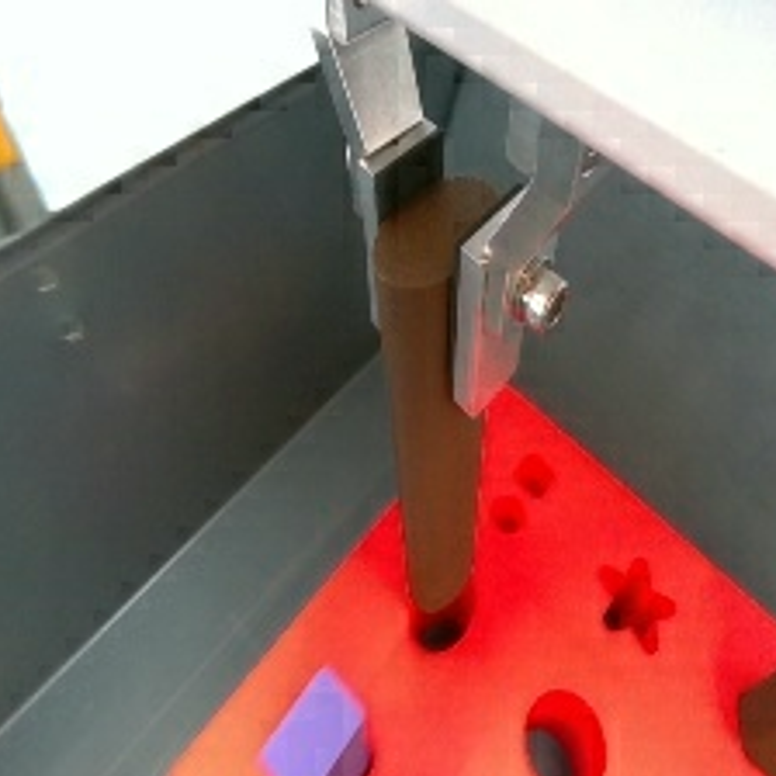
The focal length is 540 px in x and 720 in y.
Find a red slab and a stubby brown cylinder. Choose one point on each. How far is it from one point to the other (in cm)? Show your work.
Red slab: pixel (452, 774), depth ≈ 22.5 cm
Stubby brown cylinder: pixel (413, 254), depth ≈ 12.0 cm
Gap in the image plane ≈ 13.6 cm
Depth gap = 22.5 - 12.0 = 10.5 cm
Distance = sqrt(gap in the image plane^2 + depth gap^2) = sqrt(13.6^2 + 10.5^2) = 17.2 cm
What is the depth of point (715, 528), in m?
0.300
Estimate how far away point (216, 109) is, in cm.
30.2
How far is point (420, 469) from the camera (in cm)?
16.3
